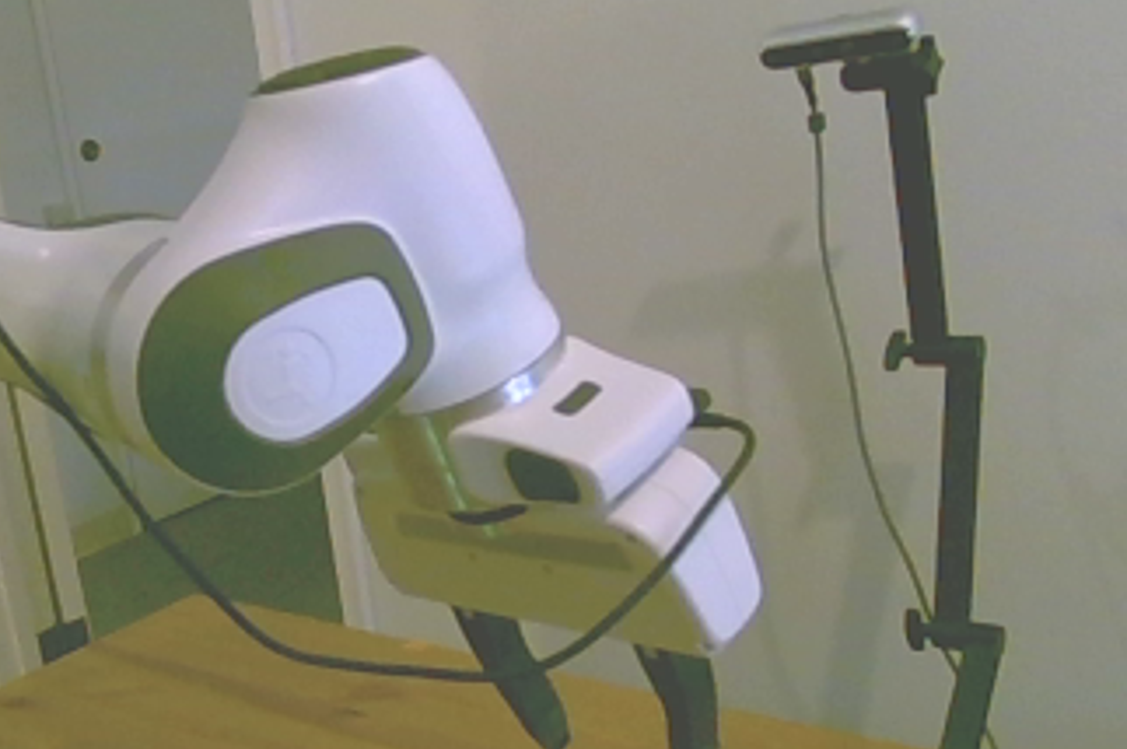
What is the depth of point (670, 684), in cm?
58.2
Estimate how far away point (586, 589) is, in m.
0.572
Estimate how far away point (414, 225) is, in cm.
50.4
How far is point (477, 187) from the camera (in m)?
0.515
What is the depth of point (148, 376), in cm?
46.9
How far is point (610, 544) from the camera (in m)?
0.549
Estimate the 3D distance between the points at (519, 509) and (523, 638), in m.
0.117
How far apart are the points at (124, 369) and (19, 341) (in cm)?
9.5
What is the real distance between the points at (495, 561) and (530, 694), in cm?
9.5
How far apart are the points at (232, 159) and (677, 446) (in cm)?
20.0
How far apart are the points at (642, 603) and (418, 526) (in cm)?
12.6
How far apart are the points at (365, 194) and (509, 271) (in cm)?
6.8
